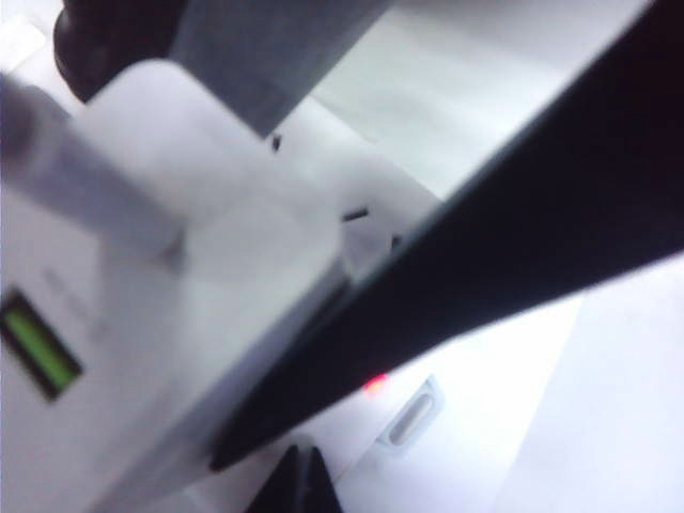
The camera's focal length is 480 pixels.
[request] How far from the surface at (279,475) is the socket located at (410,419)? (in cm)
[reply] About 4.4cm.
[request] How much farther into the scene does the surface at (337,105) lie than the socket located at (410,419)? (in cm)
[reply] That's about 5.0cm.
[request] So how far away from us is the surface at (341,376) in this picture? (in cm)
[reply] Approximately 6.0cm.
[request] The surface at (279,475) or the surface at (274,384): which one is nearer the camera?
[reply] The surface at (274,384) is in front.
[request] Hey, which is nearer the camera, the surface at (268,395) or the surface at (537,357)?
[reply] The surface at (268,395).
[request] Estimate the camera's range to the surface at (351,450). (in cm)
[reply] 11.0cm or so.
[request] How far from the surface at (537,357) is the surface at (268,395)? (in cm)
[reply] Roughly 10.2cm in a straight line.
